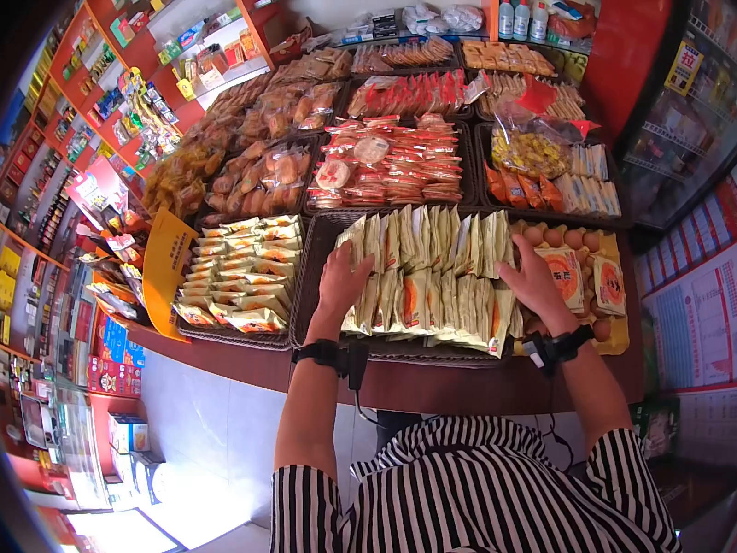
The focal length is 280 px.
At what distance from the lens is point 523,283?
0.343 metres

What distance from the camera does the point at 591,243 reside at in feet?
1.603

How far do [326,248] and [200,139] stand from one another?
30.48 inches

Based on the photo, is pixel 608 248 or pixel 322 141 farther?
pixel 322 141

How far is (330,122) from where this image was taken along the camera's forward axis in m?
0.762

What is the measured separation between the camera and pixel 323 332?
0.374 meters

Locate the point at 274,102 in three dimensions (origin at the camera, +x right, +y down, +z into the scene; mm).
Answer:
(-330, -572, 775)

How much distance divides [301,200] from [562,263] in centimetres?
58.1

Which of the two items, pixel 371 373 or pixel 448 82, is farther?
pixel 448 82

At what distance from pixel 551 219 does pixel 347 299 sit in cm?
45.2

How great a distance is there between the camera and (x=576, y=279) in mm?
419

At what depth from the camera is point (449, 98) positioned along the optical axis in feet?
2.145

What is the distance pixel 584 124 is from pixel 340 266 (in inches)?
26.13

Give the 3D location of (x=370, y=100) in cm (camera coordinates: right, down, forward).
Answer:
(-0.9, -50.0, 69.5)

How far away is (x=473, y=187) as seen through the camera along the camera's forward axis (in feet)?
1.807

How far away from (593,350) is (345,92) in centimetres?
96.5

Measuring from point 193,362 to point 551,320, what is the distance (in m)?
0.876

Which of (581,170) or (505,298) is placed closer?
(505,298)

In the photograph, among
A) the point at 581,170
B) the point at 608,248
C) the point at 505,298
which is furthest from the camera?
the point at 581,170

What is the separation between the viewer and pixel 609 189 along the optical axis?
491mm

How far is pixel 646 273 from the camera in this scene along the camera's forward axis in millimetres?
1020

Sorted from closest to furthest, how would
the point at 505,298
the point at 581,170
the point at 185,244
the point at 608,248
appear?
the point at 505,298, the point at 608,248, the point at 581,170, the point at 185,244

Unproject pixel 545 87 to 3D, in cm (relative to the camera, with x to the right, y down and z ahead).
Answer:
(41.2, -47.3, 47.2)
